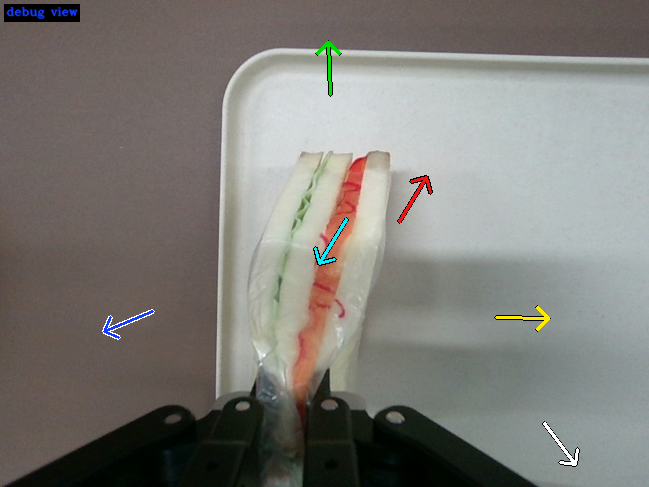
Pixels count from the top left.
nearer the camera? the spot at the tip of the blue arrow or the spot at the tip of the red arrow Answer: spot at the tip of the red arrow
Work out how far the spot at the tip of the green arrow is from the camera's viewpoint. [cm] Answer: 22.6
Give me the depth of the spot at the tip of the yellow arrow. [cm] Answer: 23.0
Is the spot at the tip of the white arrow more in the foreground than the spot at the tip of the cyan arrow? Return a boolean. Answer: False
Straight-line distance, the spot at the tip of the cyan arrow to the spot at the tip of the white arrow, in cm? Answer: 21.8
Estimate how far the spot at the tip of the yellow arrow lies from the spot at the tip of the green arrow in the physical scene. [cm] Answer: 20.6
